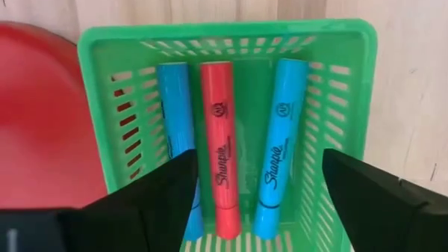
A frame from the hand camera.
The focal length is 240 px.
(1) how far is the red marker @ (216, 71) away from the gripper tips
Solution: 5.4 centimeters
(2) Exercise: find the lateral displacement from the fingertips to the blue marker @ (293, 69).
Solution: 1.7 centimeters right
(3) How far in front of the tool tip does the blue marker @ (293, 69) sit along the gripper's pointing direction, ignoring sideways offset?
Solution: 3.3 centimeters
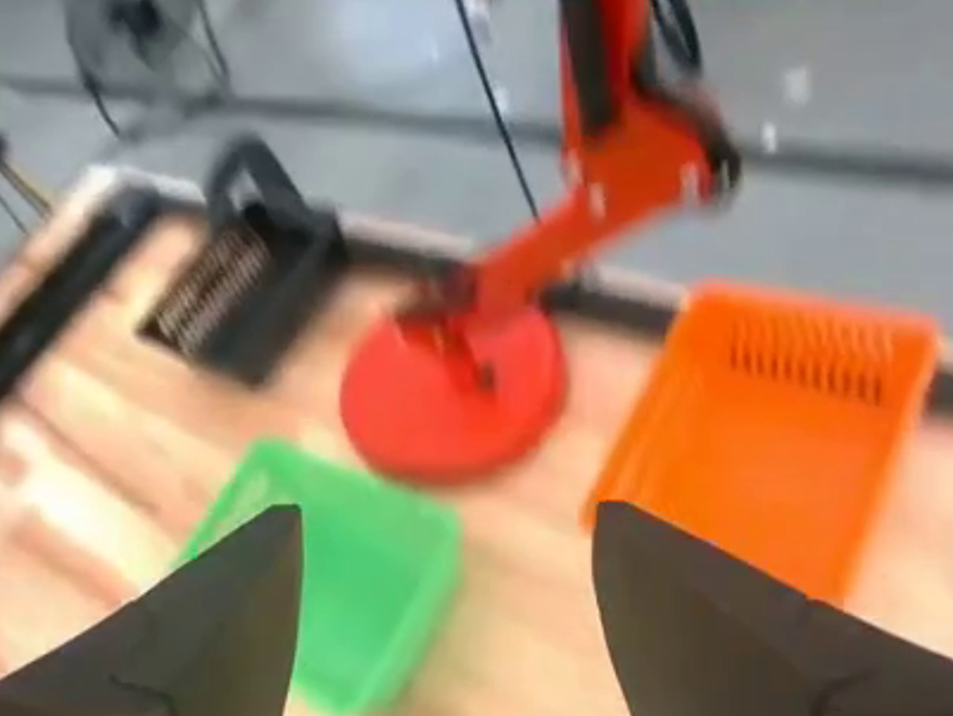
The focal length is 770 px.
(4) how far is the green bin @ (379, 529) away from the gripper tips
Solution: 35.1 centimeters
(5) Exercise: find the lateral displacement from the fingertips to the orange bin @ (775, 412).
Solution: 19.9 centimeters right
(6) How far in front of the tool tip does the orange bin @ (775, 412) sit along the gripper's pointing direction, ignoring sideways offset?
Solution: 28.5 centimeters
